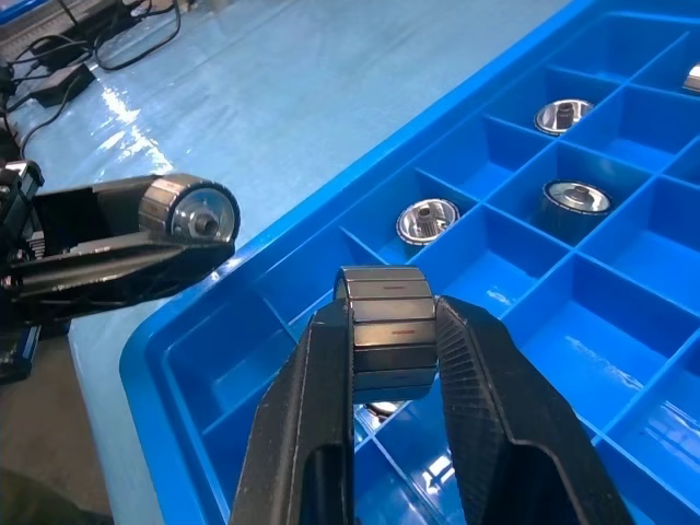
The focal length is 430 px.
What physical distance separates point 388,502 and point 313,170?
0.814ft

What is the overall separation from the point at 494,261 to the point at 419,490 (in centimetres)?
11.5

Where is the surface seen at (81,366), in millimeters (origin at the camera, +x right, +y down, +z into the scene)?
(-173, 69, 281)

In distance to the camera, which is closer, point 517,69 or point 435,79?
point 517,69

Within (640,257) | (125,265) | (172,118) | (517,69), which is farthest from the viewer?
(172,118)

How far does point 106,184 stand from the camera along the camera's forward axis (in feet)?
0.565

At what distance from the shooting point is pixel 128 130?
1.663 feet

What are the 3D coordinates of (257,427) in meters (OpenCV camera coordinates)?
(-0.013, 0.025, 0.066)

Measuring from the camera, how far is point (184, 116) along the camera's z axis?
1.589ft

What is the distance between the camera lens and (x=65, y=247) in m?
0.171

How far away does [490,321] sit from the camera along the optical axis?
0.082 meters

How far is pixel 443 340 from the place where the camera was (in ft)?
0.302

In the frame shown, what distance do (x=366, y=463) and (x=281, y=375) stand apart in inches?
4.06

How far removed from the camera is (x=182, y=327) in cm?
19.7

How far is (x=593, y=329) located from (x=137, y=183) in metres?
0.199

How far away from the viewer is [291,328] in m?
0.227

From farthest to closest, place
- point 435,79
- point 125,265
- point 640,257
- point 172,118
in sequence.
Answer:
point 172,118 > point 435,79 > point 640,257 > point 125,265

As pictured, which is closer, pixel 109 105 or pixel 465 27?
pixel 465 27

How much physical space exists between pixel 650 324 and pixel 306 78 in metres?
0.388

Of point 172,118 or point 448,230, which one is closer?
point 448,230

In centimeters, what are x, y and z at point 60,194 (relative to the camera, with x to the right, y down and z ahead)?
(-11.2, -2.7, 16.8)

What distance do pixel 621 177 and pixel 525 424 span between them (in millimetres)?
183

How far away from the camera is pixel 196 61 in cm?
57.6
